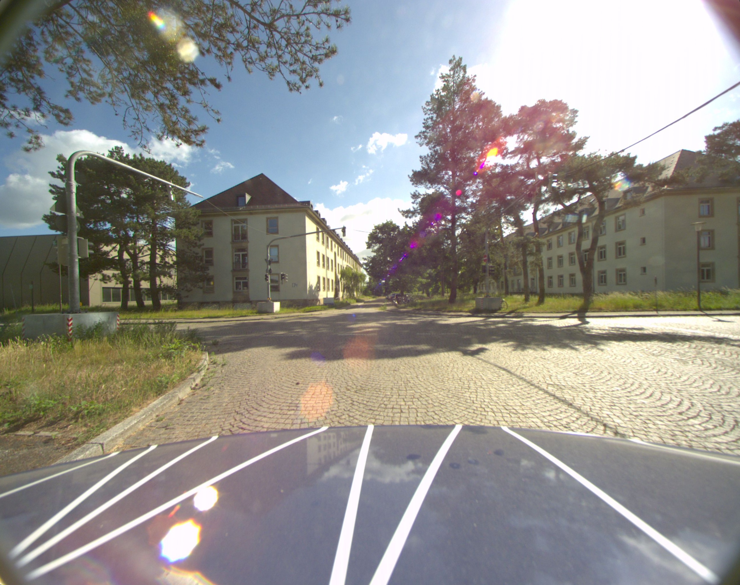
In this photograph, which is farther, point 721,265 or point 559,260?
point 559,260

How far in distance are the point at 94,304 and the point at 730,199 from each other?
2917 inches

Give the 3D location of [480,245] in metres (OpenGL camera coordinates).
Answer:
(8.91, 4.08, -21.34)

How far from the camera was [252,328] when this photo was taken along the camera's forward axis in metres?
13.2

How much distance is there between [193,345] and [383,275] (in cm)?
3335

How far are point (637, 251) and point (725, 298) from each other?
55.6 ft

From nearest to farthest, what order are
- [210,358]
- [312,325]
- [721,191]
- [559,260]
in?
[210,358]
[312,325]
[721,191]
[559,260]

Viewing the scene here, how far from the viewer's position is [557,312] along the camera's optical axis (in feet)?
55.8

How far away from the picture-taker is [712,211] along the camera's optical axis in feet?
92.3

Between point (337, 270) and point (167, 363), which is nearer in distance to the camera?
point (167, 363)

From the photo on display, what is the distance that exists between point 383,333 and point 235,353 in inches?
216

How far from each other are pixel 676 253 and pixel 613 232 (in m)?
7.49

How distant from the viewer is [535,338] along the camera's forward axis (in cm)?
912

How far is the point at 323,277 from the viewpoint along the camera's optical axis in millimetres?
38658

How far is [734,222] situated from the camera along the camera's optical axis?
2799 centimetres

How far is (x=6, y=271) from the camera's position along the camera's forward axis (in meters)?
34.3

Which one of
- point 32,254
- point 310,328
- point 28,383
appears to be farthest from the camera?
point 32,254

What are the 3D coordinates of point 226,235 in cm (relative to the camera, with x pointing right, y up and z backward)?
(-1791, 741, -3203)

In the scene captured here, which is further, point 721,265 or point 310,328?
point 721,265

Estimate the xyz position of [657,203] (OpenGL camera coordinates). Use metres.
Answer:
(32.12, 10.33, -29.21)

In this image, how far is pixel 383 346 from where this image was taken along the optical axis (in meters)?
8.31

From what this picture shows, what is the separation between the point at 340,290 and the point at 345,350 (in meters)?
43.9

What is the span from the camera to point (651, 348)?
757cm
